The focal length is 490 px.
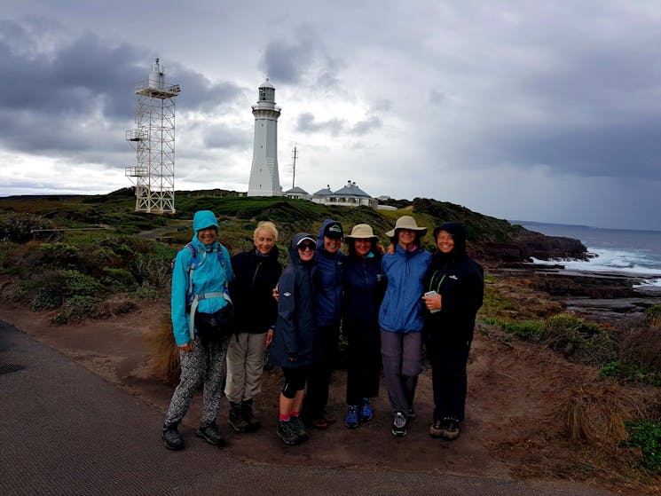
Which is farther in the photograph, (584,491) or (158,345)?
(158,345)

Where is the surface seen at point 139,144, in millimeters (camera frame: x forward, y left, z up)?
(34844, 13578, 7389)

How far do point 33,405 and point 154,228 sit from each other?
71.0 feet

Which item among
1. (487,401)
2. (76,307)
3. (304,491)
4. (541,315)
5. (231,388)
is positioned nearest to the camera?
(304,491)

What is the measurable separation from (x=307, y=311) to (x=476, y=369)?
2.97 metres

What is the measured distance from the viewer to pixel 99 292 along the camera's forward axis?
847 centimetres

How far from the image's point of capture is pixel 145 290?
897cm

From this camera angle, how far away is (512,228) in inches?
2371

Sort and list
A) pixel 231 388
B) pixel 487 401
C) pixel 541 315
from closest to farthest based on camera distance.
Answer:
pixel 231 388, pixel 487 401, pixel 541 315

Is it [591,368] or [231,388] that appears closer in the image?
[231,388]

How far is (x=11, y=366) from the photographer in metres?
5.10

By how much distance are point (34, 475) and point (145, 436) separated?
0.81 metres

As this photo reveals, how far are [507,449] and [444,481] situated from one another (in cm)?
83

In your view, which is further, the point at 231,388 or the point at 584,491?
the point at 231,388

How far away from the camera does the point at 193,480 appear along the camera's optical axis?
3.26 metres

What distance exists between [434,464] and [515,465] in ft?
2.02

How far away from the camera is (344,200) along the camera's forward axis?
56812mm

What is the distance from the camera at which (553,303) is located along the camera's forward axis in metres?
18.6

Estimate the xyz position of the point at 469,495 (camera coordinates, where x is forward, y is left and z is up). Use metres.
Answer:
(3.24, -0.92, -1.64)

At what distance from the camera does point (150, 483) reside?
10.5 ft

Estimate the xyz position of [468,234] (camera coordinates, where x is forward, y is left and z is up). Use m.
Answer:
(42.31, -11.96, 1.15)

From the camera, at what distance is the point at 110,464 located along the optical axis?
3359 mm

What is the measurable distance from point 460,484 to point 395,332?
1260mm
